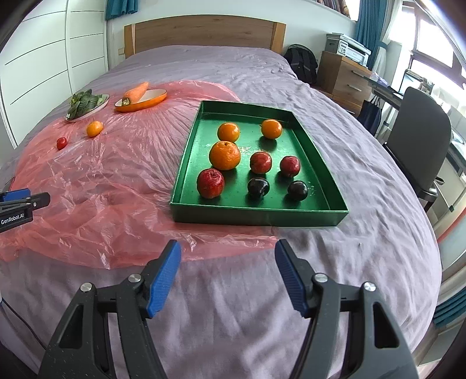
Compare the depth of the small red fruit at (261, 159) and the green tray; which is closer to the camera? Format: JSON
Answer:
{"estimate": "green tray"}
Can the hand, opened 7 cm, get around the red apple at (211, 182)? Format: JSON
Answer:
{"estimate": true}
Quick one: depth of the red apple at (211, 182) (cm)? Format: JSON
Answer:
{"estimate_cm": 20.9}
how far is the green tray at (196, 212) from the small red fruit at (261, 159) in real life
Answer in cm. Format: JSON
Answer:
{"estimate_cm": 12.2}
